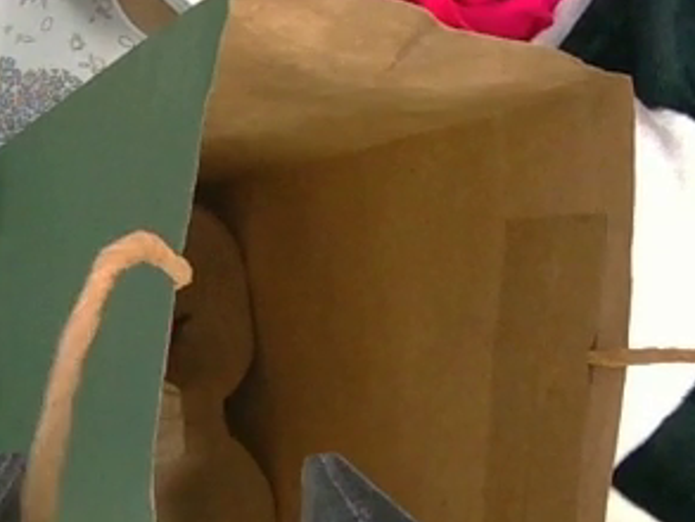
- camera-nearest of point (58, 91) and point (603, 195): Point (603, 195).
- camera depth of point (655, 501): 44.7 cm.
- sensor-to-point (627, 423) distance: 43.6 cm.
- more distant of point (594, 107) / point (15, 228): Point (15, 228).
